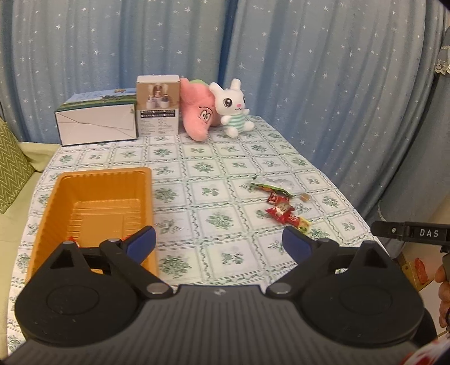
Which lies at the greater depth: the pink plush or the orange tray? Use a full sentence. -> For the pink plush versus the orange tray, the deeper object is the pink plush.
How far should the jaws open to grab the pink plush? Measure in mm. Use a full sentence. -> The span of the pink plush from edge to edge is 116 millimeters.
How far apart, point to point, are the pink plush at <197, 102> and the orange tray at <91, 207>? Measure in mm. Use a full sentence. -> The distance separating the pink plush at <197, 102> and the orange tray at <91, 207> is roughly 453 millimeters.
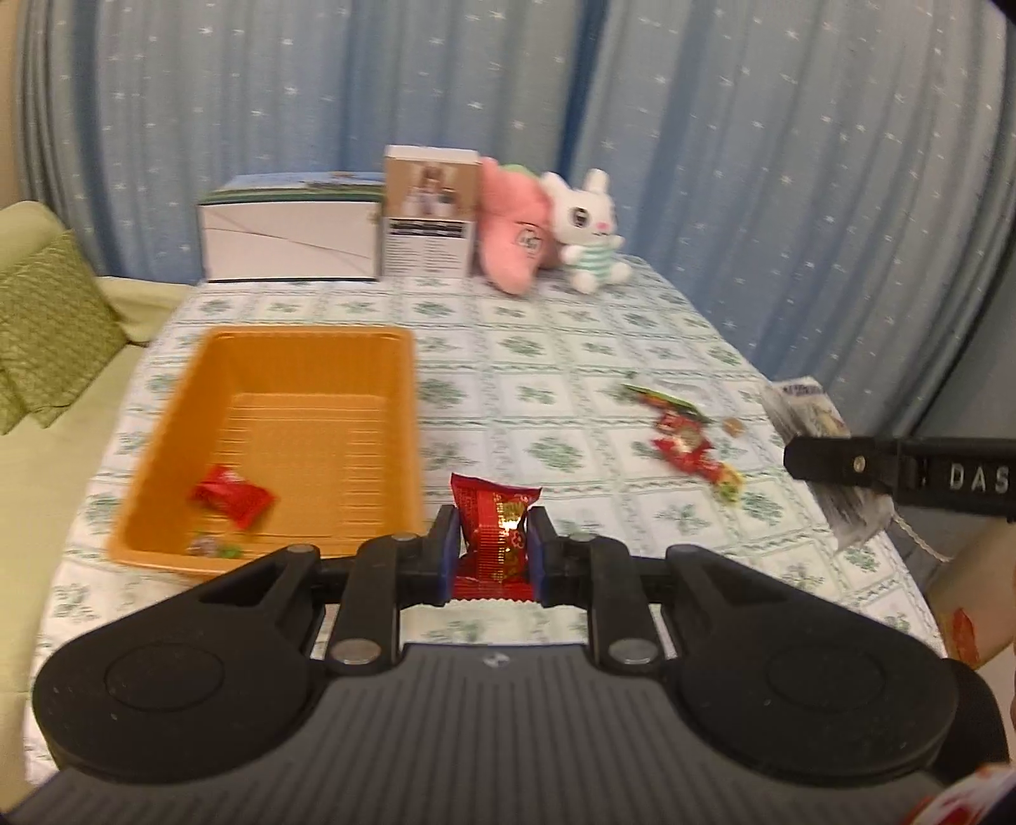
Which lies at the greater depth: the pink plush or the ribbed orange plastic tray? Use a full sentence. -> For the pink plush versus the ribbed orange plastic tray, the deeper object is the pink plush.
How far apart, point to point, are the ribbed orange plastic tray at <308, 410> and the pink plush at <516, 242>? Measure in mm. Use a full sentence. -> The distance separating the ribbed orange plastic tray at <308, 410> and the pink plush at <516, 242> is roughly 406 millimeters.
